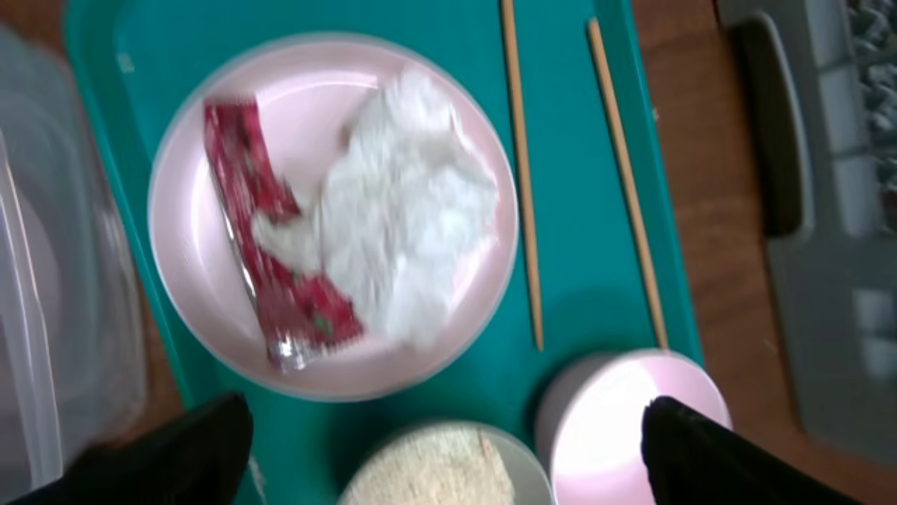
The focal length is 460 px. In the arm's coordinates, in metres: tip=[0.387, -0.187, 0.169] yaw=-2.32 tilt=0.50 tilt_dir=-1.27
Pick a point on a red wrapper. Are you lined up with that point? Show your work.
Red wrapper: pixel (310, 323)
Spot straight below the gripper: (372, 311)
Gap right in the image ~ -0.031 m
Gap up in the image ~ -0.006 m
Image right, in the arm's axes = (cos(yaw), sin(yaw)) = (cos(-2.32), sin(-2.32)) = (-0.681, -0.732)
Image up, in the arm's axes = (-sin(yaw), cos(yaw)) = (0.732, -0.681)
Move = gap right * image right + gap up * image up = -0.031 * (-0.681, -0.732) + (-0.006) * (0.732, -0.681) = (0.017, 0.027) m
Goal = tip + move = (0.387, -0.187) + (0.017, 0.027) = (0.404, -0.160) m
Length of the move = sqrt(0.017**2 + 0.027**2) = 0.032 m
Lined up (within 0.02 m)? 0.032 >= 0.02, so no
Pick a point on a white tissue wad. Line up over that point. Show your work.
White tissue wad: pixel (387, 230)
Spot straight below the gripper: (372, 311)
Gap right in the image ~ 0.008 m
Gap up in the image ~ 0.041 m
Image right, in the arm's axes = (cos(yaw), sin(yaw)) = (cos(-2.32), sin(-2.32)) = (-0.681, -0.732)
Image up, in the arm's axes = (-sin(yaw), cos(yaw)) = (0.732, -0.681)
Move = gap right * image right + gap up * image up = 0.008 * (-0.681, -0.732) + 0.041 * (0.732, -0.681) = (0.025, -0.034) m
Goal = tip + move = (0.387, -0.187) + (0.025, -0.034) = (0.412, -0.221) m
Length of the move = sqrt(0.025**2 + (-0.034)**2) = 0.042 m
Lined up already (within 0.02 m)? 0.042 >= 0.02, so no
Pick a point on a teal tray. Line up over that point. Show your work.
Teal tray: pixel (147, 44)
Spot straight below the gripper: (372, 311)
Gap right in the image ~ -0.112 m
Gap up in the image ~ 0.135 m
Image right, in the arm's axes = (cos(yaw), sin(yaw)) = (cos(-2.32), sin(-2.32)) = (-0.681, -0.732)
Image up, in the arm's axes = (-sin(yaw), cos(yaw)) = (0.732, -0.681)
Move = gap right * image right + gap up * image up = -0.112 * (-0.681, -0.732) + 0.135 * (0.732, -0.681) = (0.175, -0.010) m
Goal = tip + move = (0.387, -0.187) + (0.175, -0.010) = (0.562, -0.197) m
Length of the move = sqrt(0.175**2 + (-0.010)**2) = 0.175 m
Lined up already (within 0.02 m)? 0.175 >= 0.02, so no
